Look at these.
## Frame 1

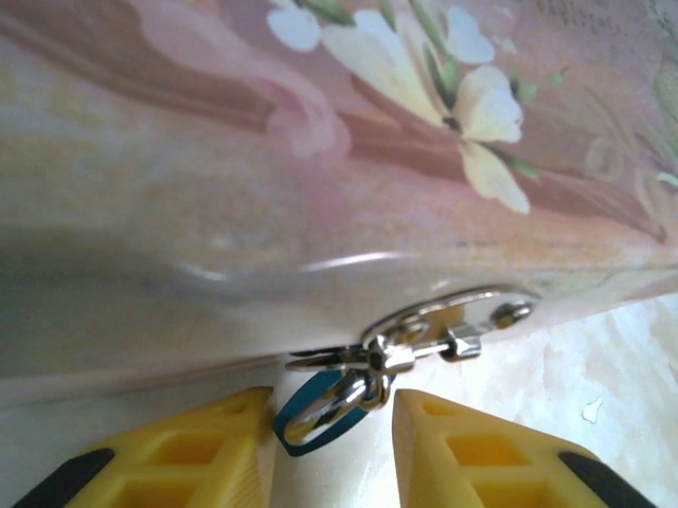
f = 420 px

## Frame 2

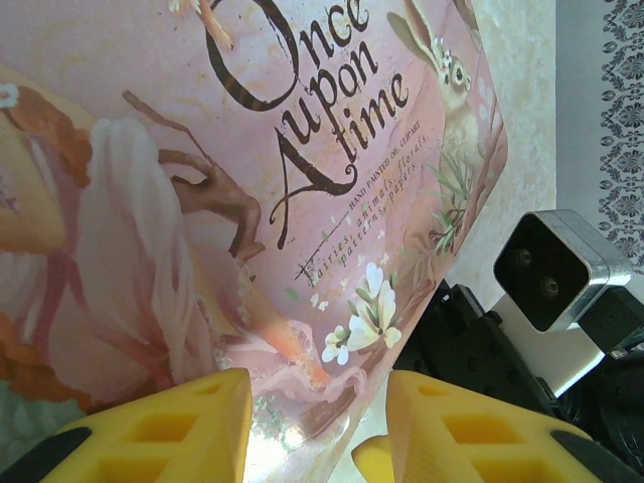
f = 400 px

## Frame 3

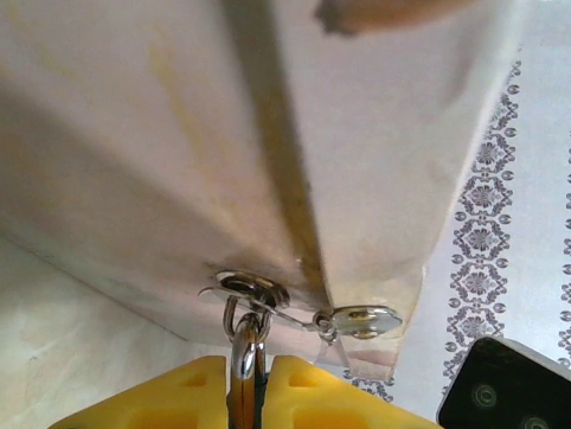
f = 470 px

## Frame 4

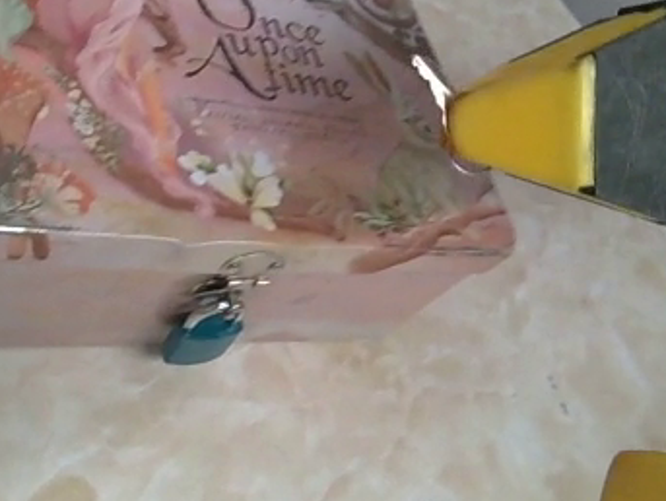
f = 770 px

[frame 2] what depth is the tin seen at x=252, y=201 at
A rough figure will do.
94 mm

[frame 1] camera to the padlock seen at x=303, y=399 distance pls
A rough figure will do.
87 mm

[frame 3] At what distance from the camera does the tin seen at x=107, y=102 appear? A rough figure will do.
54 mm

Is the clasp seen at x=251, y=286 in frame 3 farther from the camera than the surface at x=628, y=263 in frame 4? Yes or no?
no

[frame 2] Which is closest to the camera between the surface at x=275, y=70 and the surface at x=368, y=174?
the surface at x=275, y=70

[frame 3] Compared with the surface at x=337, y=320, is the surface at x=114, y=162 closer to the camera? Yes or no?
yes

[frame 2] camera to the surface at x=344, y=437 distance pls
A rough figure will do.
126 mm

